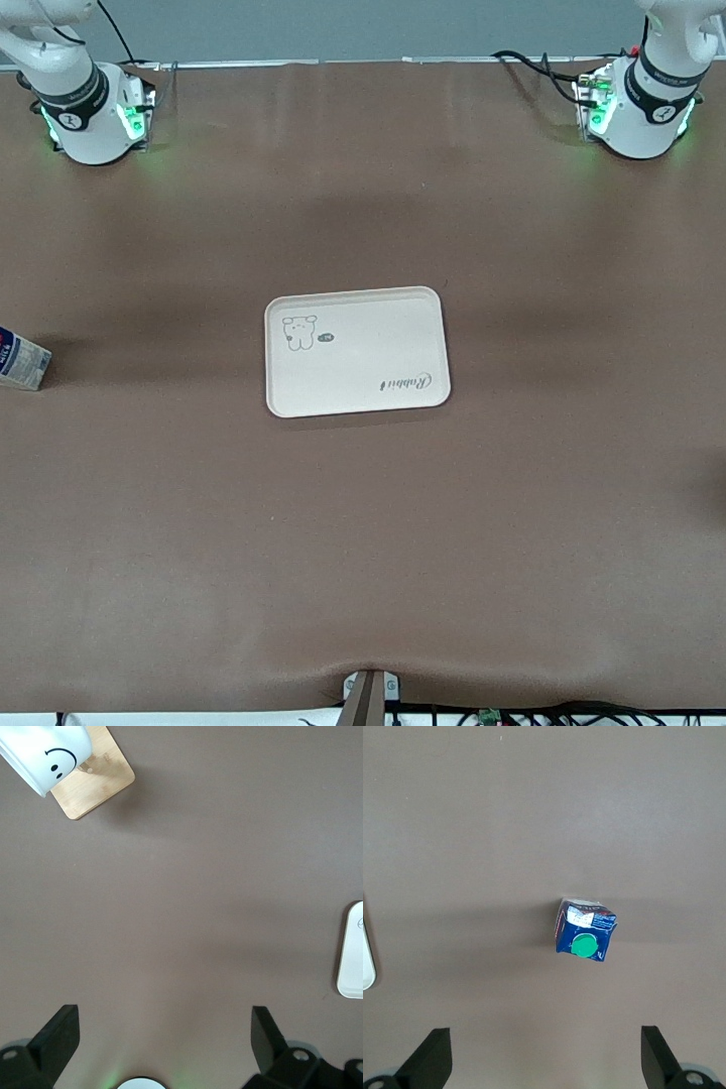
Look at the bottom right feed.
Along the camera's depth axis, how much farther is the point at [630, 1030] than the milk at [586, 931], in millimeters? Answer in JSON.
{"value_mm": 235}
What is the distance between the milk at [586, 931] and the point at [630, 1030], measured point to point, in millimeters? Answer in JSON.
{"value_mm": 347}
From the camera's point of view, which is nearer: the point at [581, 911] or the point at [549, 841]? Answer in JSON.
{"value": "point at [581, 911]"}
